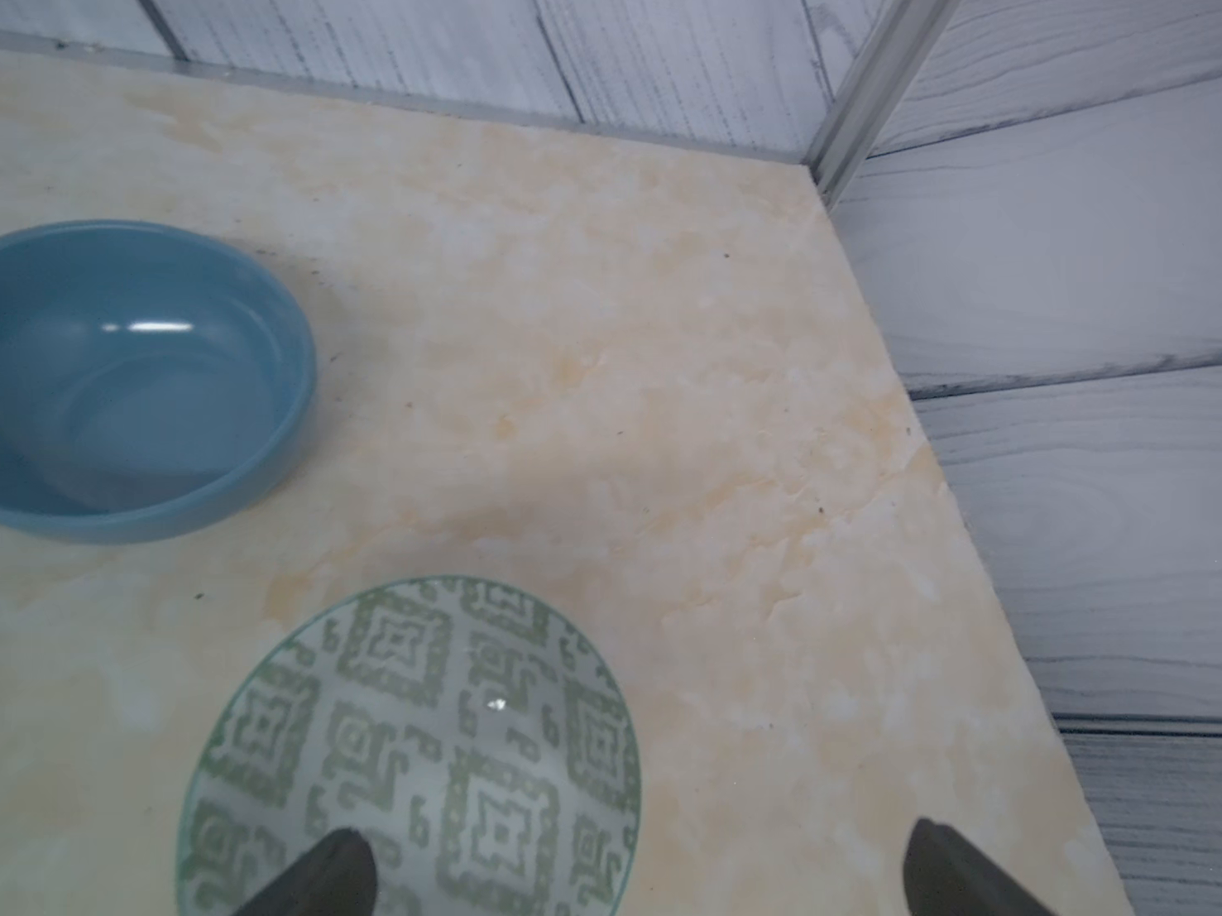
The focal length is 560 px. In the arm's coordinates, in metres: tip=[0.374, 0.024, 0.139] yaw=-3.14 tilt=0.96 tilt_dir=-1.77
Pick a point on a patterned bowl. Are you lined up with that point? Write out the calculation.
Patterned bowl: pixel (429, 723)
Spot straight below the gripper: (558, 818)
Error right in the picture ~ -0.046 m
Error up in the picture ~ 0.027 m
Picture right, in the arm's axes = (cos(yaw), sin(yaw)) = (cos(-3.14), sin(-3.14)) = (-1.000, -0.002)
Picture up, in the arm's axes = (-sin(yaw), cos(yaw)) = (0.002, -1.000)
Move = error right * picture right + error up * picture up = -0.046 * (-1.000, -0.002) + 0.027 * (0.002, -1.000) = (0.046, -0.027) m
Goal = tip + move = (0.374, 0.024) + (0.046, -0.027) = (0.420, -0.003) m
Distance to move = sqrt(0.046**2 + (-0.027)**2) = 0.053 m
Lined up (within 0.02 m)? 0.053 >= 0.02, so no
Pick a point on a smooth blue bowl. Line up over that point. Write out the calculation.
Smooth blue bowl: pixel (93, 365)
Spot straight below the gripper: (558, 818)
Error right in the picture ~ -0.189 m
Error up in the picture ~ 0.143 m
Picture right, in the arm's axes = (cos(yaw), sin(yaw)) = (cos(-3.14), sin(-3.14)) = (-1.000, -0.002)
Picture up, in the arm's axes = (-sin(yaw), cos(yaw)) = (0.002, -1.000)
Move = error right * picture right + error up * picture up = -0.189 * (-1.000, -0.002) + 0.143 * (0.002, -1.000) = (0.189, -0.143) m
Goal = tip + move = (0.374, 0.024) + (0.189, -0.143) = (0.563, -0.119) m
Distance to move = sqrt(0.189**2 + (-0.143)**2) = 0.237 m
Lined up before moving (within 0.02 m)? 0.237 >= 0.02, so no
